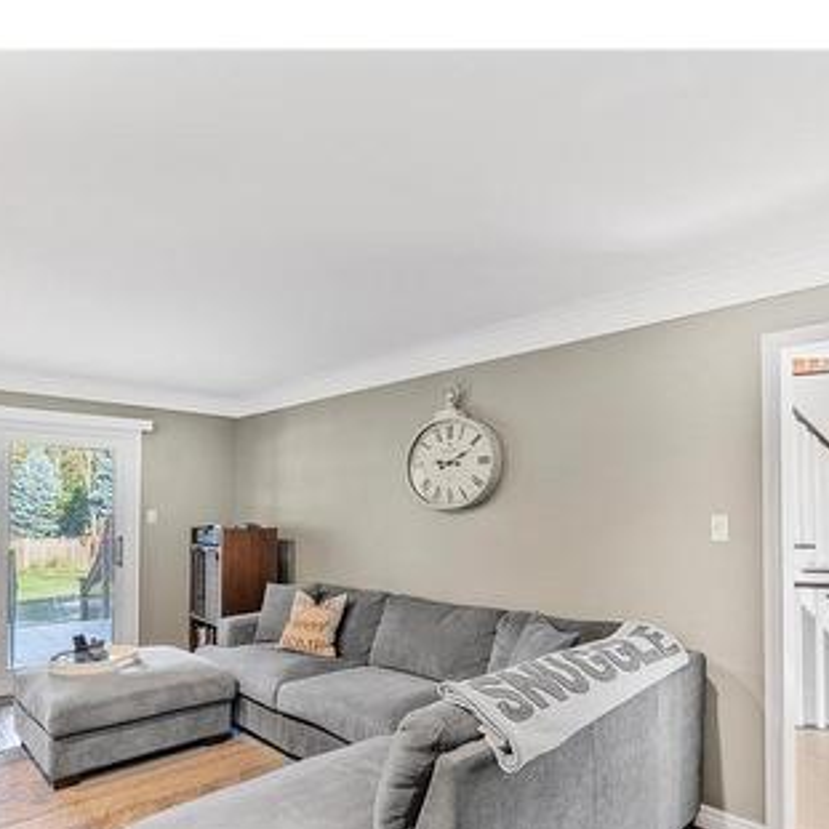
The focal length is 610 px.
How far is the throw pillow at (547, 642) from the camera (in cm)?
280.5
